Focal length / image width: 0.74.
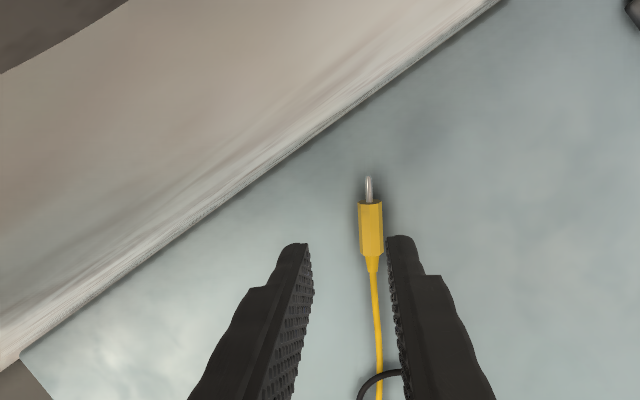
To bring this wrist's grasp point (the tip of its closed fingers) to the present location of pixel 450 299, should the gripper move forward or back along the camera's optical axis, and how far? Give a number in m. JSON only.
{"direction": "back", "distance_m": 0.068}

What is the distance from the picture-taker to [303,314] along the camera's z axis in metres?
0.176

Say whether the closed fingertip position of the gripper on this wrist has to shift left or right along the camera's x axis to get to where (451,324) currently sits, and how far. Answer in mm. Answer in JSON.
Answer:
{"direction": "right", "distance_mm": 21}

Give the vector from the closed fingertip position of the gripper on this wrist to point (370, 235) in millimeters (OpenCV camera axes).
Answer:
(13, -10, 36)

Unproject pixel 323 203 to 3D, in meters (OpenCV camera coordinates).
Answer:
(0.002, 0.002, 0.256)

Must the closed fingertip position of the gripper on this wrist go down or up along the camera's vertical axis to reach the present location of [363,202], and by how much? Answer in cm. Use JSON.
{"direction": "up", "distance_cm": 2.7}

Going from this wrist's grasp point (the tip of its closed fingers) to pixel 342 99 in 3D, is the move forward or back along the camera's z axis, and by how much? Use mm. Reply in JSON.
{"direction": "back", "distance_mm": 36}

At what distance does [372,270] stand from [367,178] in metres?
0.049

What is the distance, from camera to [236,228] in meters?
0.269

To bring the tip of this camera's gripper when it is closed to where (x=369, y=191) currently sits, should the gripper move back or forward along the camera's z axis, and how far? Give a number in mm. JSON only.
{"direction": "forward", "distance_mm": 35}

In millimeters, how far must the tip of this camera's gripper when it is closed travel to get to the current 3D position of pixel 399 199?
58

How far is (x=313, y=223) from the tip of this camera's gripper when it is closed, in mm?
58

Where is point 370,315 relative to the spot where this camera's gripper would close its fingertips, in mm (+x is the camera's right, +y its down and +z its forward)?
(16, 36, 61)

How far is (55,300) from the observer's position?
0.139 m

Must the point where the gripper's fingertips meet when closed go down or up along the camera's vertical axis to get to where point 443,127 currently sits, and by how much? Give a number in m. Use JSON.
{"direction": "up", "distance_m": 0.064}

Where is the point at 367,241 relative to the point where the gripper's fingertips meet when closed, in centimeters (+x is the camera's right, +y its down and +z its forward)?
(1.2, -0.7, 3.8)

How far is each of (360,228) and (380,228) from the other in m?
0.010

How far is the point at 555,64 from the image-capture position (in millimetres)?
219

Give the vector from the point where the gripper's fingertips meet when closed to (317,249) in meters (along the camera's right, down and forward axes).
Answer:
(-0.014, -0.001, 0.057)
